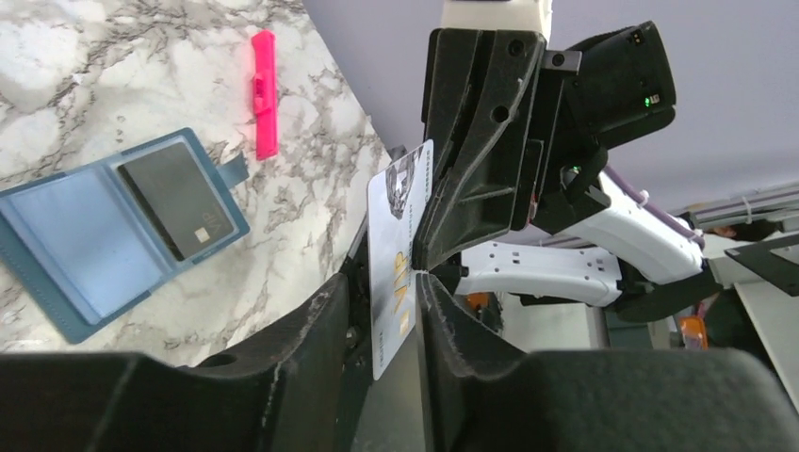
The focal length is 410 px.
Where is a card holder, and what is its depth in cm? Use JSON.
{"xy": [89, 231], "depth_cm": 28.1}
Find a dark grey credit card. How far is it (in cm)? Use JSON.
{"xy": [165, 179], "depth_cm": 32.3}
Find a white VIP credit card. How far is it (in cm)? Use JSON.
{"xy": [398, 195], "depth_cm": 14.4}
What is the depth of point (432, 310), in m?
0.106
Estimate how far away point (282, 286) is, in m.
0.436
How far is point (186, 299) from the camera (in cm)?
33.8
